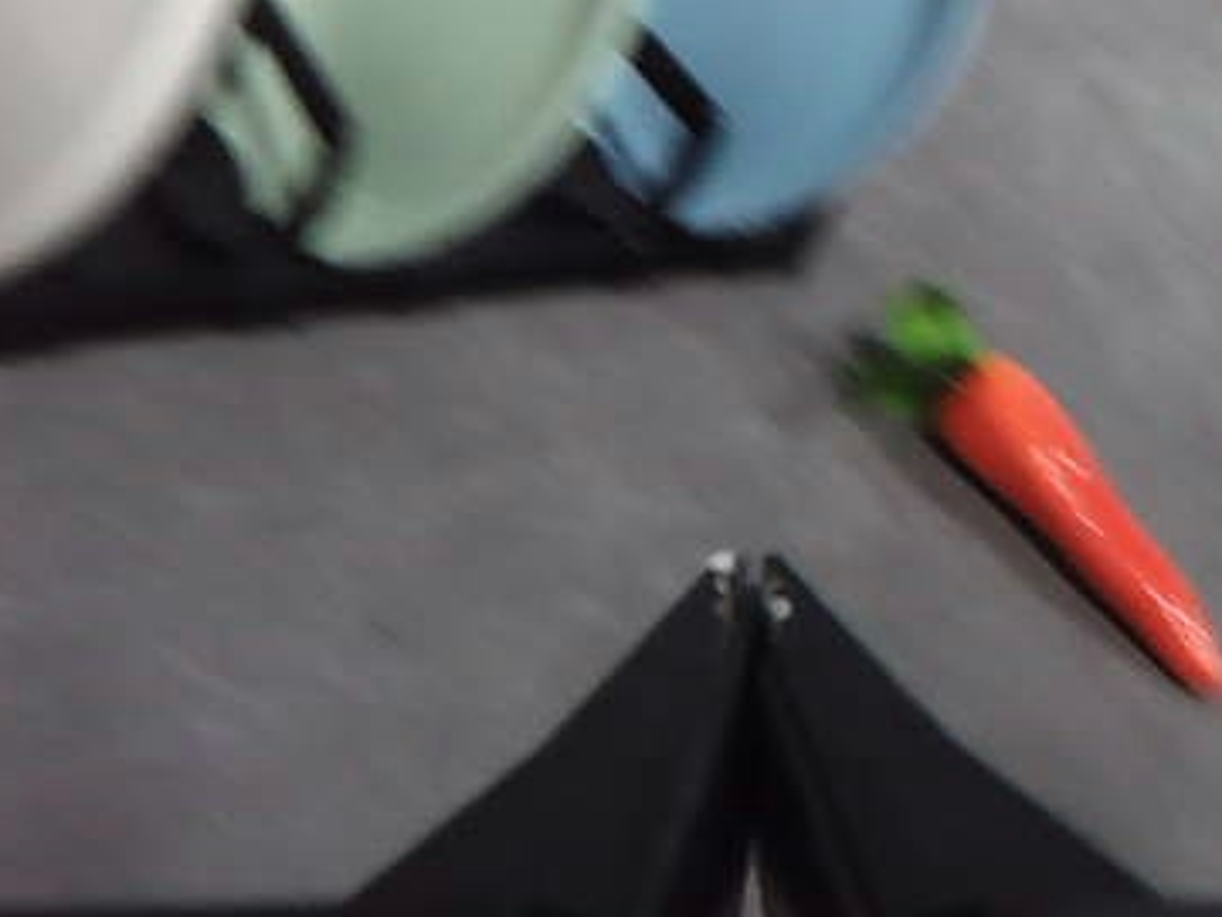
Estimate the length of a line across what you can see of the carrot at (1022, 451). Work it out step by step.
True size ≈ 15.2 cm
Endpoints: (889, 331), (1209, 620)
Size in the image = √((1209 − 889)² + (620 − 331)²) = 431 px
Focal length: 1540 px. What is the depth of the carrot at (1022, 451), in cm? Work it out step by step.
Depth = focal length × true size / size in the image = 1540 × 15.2 / 431 = 54.3 cm
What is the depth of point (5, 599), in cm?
40.1
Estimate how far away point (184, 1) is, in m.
0.400
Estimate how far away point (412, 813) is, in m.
0.392
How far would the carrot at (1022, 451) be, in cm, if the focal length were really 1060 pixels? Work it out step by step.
Depth = focal length × true size / size in the image = 1060 × 15.2 / 431 = 37.4 cm
